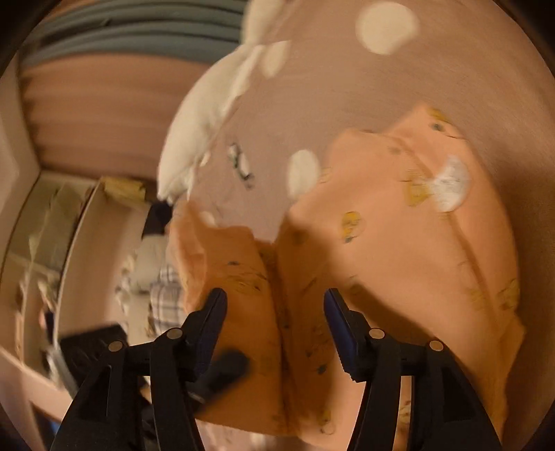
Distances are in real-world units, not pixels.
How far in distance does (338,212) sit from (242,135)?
0.917 ft

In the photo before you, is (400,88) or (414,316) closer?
(414,316)

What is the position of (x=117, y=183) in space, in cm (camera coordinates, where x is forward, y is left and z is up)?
(125.0, 121.5, 41.9)

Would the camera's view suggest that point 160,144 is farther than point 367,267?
Yes

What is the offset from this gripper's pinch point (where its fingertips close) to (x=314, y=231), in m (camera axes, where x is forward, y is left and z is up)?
(0.037, -0.028, 0.042)

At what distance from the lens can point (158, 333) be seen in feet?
2.88

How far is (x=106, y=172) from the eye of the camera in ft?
4.21

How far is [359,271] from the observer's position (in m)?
0.13

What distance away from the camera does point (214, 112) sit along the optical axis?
0.48 metres

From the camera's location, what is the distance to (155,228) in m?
1.34

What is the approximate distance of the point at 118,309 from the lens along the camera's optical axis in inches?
47.95

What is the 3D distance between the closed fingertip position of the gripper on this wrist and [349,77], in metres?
0.22

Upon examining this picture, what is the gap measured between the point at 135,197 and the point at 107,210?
0.38 m

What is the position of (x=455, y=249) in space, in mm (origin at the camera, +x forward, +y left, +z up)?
(79, -89, -6)

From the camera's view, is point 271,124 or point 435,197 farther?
point 271,124

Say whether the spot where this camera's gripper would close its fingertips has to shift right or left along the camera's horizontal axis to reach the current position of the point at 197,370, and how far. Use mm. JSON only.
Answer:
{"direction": "left", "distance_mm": 31}

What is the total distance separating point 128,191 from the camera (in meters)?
1.33

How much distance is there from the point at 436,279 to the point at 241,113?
1.329 ft

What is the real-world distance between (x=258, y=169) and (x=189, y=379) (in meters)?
0.32

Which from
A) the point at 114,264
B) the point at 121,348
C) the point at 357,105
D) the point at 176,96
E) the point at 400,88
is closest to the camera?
the point at 121,348

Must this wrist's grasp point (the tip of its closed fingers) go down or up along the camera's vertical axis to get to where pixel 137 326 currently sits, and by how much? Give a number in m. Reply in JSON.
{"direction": "down", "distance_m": 0.514}

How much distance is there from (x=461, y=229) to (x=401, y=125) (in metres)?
0.09

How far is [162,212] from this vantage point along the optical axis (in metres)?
1.40

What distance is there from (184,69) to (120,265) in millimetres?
1431

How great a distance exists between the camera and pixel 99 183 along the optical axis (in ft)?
4.05

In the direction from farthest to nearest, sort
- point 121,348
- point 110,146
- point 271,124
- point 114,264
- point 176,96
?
point 114,264
point 110,146
point 176,96
point 271,124
point 121,348

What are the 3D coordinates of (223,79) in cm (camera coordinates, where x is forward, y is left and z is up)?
(47.1, 15.2, 45.1)
